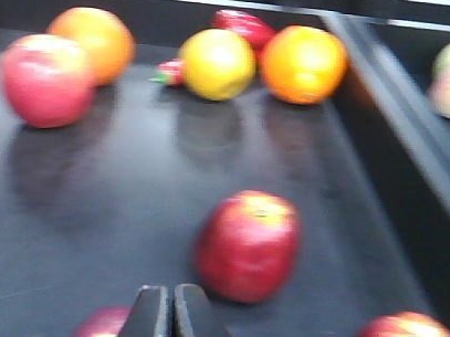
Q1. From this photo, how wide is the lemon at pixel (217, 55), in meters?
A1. About 0.087m.

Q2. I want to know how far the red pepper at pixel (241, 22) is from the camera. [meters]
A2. Roughly 0.749m.

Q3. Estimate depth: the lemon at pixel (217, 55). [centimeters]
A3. Approximately 64.1cm.

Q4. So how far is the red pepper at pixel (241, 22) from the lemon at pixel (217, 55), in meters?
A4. Approximately 0.137m.

